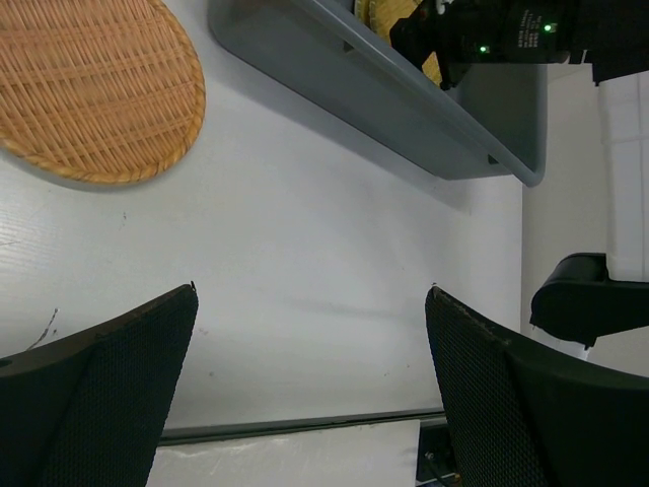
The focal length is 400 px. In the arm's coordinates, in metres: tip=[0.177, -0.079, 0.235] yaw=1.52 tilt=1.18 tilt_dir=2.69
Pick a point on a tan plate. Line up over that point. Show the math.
Tan plate: pixel (102, 100)
Going straight down, the gripper lands at: (119, 295)
Gap right in the image ≈ -0.028 m
Gap up in the image ≈ 0.148 m
Image right, in the arm's axes = (cos(yaw), sin(yaw)) = (cos(1.52), sin(1.52)) = (0.051, 0.999)
Image up, in the arm's axes = (-sin(yaw), cos(yaw)) = (-0.999, 0.051)
Move = gap right * image right + gap up * image up = -0.028 * (0.051, 0.999) + 0.148 * (-0.999, 0.051) = (-0.149, -0.020) m
Target = tip + move = (0.177, -0.079) + (-0.149, -0.020) = (0.028, -0.099) m
Length of the move = sqrt((-0.149)^2 + (-0.020)^2) = 0.150 m
Lined up before moving (within 0.02 m)? 0.150 >= 0.02, so no
